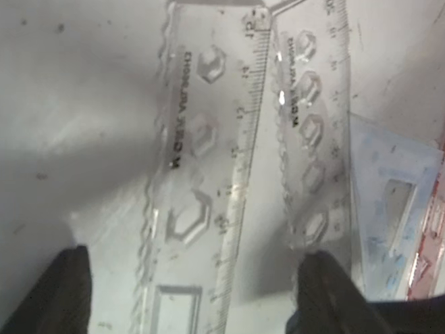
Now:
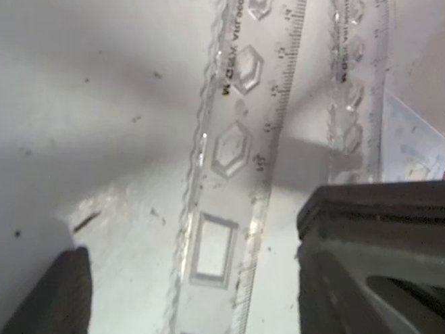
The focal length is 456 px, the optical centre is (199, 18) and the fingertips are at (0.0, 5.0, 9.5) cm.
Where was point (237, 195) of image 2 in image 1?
[199, 261]
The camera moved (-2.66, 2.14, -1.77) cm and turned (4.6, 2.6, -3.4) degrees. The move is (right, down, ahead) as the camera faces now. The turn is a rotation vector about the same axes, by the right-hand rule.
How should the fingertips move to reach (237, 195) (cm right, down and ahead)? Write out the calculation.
Same point in image 1: (199, 261)
Lens distortion: small
Without the rotation = (199, 261) rotated by (-4.6, -2.6, 3.4) degrees = (162, 310)
Shift in y = 310 - 195 = 115 px
Pixels from centre = 310 - 18 = 292 px
Depth = (focal length × move down - pixels from centre × move ahead) / shift = (456 × 2.14 - 292 × (-1.77)) / 115 = (975.84 - (-516.84)) / 115 = 1492.68 / 115 = 13.0 cm
Right of the camera ≈ 1.1 cm
Down from the camera ≈ 4.7 cm
From the fingertips = (right, down, depth) - fingertips = (1.1, 4.7, 13.0) - (0.0, 5.0, 9.5) = (1.1, -0.3, 3.5) cm
If I closed now, would that point be between the fingertips? no
